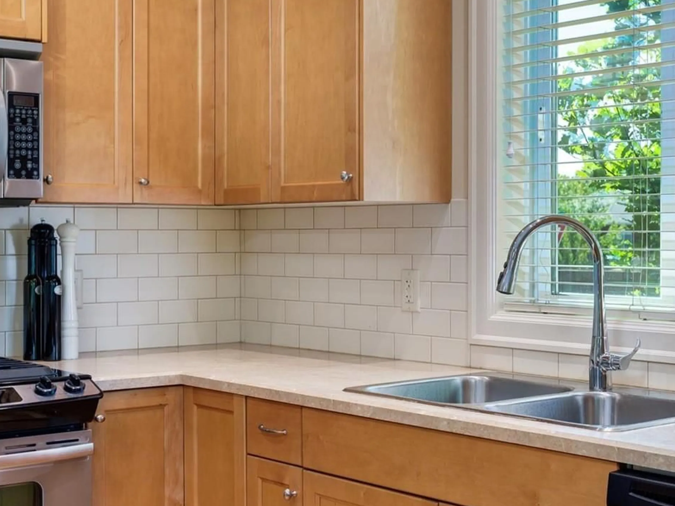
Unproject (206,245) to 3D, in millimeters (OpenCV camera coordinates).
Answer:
(-458, -27, 3797)

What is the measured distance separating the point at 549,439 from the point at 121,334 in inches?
73.2

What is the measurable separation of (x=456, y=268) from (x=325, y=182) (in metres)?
0.45

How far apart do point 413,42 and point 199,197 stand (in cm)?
85

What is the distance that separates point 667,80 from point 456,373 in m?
0.93

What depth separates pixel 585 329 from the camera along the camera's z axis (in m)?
2.80

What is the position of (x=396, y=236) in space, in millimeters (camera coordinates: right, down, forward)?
(176, -51, 3267)

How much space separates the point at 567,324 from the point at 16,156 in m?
1.54

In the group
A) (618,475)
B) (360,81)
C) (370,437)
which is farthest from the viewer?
(360,81)

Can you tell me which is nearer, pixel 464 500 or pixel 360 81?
pixel 464 500

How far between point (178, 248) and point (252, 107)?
2.25 ft

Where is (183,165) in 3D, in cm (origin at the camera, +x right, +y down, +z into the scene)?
(-48, -27, 335)

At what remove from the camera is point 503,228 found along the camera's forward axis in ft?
9.90

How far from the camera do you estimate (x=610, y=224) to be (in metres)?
2.81

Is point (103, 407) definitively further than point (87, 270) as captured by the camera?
No

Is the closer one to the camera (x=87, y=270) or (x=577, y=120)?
(x=577, y=120)

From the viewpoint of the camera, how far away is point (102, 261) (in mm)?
3527

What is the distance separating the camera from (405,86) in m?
2.99

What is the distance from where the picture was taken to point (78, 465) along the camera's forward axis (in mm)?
2761

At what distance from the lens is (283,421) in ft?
8.82

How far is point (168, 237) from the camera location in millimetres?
3695

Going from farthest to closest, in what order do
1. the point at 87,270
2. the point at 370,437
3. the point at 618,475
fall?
the point at 87,270 > the point at 370,437 > the point at 618,475

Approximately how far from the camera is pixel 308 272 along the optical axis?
359cm
